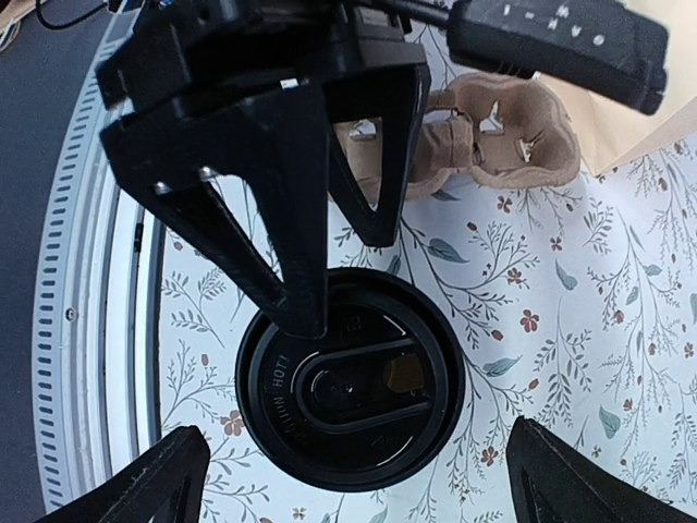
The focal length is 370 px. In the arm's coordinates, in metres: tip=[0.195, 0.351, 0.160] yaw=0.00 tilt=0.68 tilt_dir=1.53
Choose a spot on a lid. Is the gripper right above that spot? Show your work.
Lid: at (352, 409)
Spot straight below the gripper: (352, 428)
Error right in the image ≈ 0.000 m
Error up in the image ≈ 0.006 m
Image right, in the arm's axes = (cos(yaw), sin(yaw)) = (cos(0.00), sin(0.00)) = (1.000, 0.000)
Image up, in the arm's axes = (-sin(yaw), cos(yaw)) = (0.000, 1.000)
Move = error right × image right + error up × image up = 0.000 × (1.000, 0.000) + 0.006 × (0.000, 1.000) = (0.000, 0.006) m
Goal = tip + move = (0.195, 0.351) + (0.000, 0.006) = (0.195, 0.357) m
Length of the move = √(0.000² + 0.006²) = 0.006 m
Lined up (within 0.02 m)? 0.006 < 0.02, so yes
